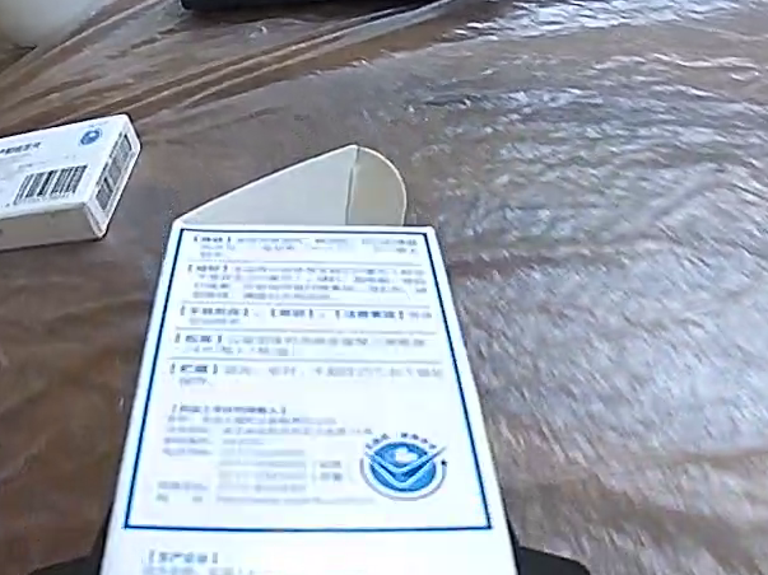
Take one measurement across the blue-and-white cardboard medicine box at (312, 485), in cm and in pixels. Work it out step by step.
Actual size ~ 4.9 cm
Edge pixels: (119, 466), (505, 504)
Size in pixels = sqrt((505 - 119)**2 + (504 - 466)**2) = 388 px
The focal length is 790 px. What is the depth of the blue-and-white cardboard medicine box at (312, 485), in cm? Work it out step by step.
Distance = focal length * actual size / size in pixels = 790 * 4.9 / 388 = 10.0 cm
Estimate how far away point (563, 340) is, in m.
0.193
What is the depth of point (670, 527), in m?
0.154
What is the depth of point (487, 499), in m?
0.094
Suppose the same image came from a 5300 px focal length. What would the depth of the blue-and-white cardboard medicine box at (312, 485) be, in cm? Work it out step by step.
Distance = focal length * actual size / size in pixels = 5300 * 4.9 / 388 = 66.9 cm
